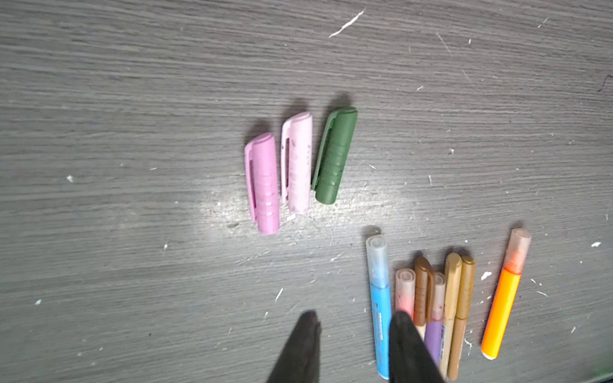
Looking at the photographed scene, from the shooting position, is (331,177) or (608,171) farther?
(608,171)

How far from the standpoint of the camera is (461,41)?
0.623ft

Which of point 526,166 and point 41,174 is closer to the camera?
point 41,174

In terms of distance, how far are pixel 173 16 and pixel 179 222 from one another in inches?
4.19

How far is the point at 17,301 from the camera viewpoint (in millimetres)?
211

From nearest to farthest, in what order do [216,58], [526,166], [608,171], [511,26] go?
[216,58] < [511,26] < [526,166] < [608,171]

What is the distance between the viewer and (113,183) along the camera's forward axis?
19.1 cm

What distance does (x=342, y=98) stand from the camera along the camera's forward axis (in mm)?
193

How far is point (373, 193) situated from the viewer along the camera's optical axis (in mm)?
227

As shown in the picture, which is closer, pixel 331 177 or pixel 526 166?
pixel 331 177

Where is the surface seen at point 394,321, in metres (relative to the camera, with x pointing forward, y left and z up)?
(0.092, -0.024, -0.032)

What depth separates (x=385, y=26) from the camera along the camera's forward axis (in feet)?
0.58

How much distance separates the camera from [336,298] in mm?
263

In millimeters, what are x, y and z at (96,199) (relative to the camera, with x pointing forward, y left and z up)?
(193, 108, -2)

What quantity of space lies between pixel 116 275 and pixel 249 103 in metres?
0.12

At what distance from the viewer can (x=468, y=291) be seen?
0.28m

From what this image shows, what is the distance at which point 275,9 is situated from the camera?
0.17 metres

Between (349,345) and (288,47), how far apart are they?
22.7cm

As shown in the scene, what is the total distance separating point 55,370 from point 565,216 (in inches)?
15.70

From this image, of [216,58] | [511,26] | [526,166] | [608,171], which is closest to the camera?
[216,58]

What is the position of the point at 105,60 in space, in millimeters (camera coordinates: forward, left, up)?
(164, 93, 59)

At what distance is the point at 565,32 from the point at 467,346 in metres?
0.28

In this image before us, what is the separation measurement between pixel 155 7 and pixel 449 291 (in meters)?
0.27
